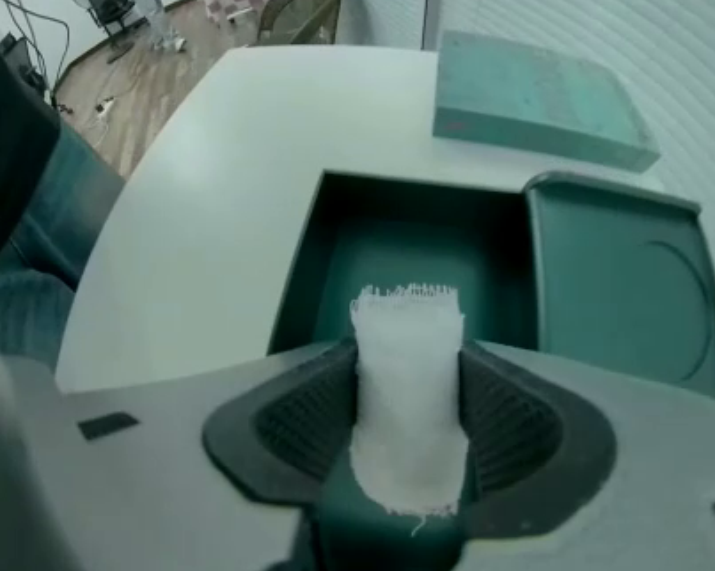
Relative to the camera, the open green box located at column 368, row 247 sits at a depth of 202 millimetres.
Along the camera's viewing axis, the surface at column 417, row 61 is 263 millimetres out.
Relative to the camera, the surface at column 627, row 341 sits at a depth of 104 millimetres.
